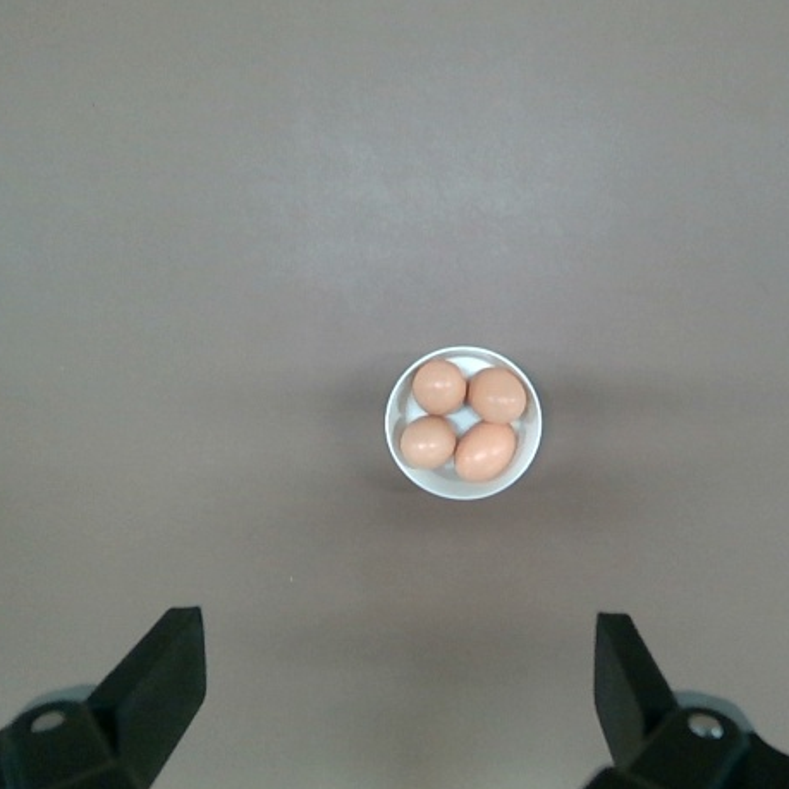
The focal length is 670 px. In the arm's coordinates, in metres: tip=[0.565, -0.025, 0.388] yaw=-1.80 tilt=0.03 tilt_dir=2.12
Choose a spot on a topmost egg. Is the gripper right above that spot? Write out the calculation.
Topmost egg: pixel (439, 385)
Where the gripper would land: (439, 402)
Error right in the image ≈ 0.000 m
Error up in the image ≈ 0.012 m
Image right, in the arm's axes = (cos(yaw), sin(yaw)) = (cos(-1.80), sin(-1.80)) = (-0.227, -0.974)
Image up, in the arm's axes = (-sin(yaw), cos(yaw)) = (0.974, -0.227)
Move = error right × image right + error up × image up = 0.000 × (-0.227, -0.974) + 0.012 × (0.974, -0.227) = (0.012, -0.003) m
Goal = tip + move = (0.565, -0.025) + (0.012, -0.003) = (0.577, -0.028) m
Distance to move = √(0.012² + (-0.003)²) = 0.012 m
Lined up (within 0.02 m)? 0.012 < 0.02, so yes
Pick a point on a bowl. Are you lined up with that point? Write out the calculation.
Bowl: pixel (442, 483)
Where the gripper would land: (439, 402)
Error right in the image ≈ 0.002 m
Error up in the image ≈ -0.068 m
Image right, in the arm's axes = (cos(yaw), sin(yaw)) = (cos(-1.80), sin(-1.80)) = (-0.227, -0.974)
Image up, in the arm's axes = (-sin(yaw), cos(yaw)) = (0.974, -0.227)
Move = error right × image right + error up × image up = 0.002 × (-0.227, -0.974) + (-0.068) × (0.974, -0.227) = (-0.067, 0.013) m
Goal = tip + move = (0.565, -0.025) + (-0.067, 0.013) = (0.498, -0.012) m
Distance to move = √((-0.067)² + 0.013²) = 0.068 m
Lined up (within 0.02 m)? 0.068 ≥ 0.02, so no
